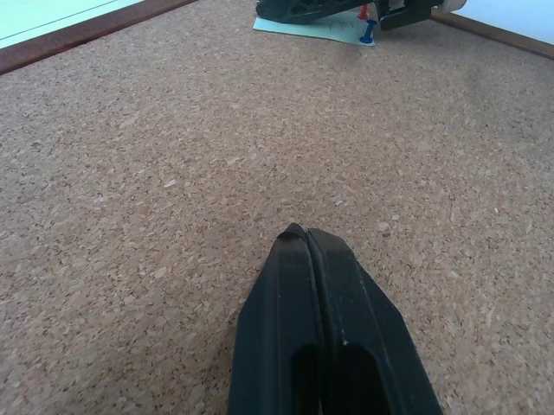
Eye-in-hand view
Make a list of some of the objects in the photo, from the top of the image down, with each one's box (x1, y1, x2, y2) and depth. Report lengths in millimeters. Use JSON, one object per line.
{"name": "cork board", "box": [0, 0, 554, 414], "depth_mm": 128}
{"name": "light green paper note", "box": [254, 11, 375, 46], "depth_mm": 220}
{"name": "blue push pin", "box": [359, 20, 377, 44], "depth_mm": 209}

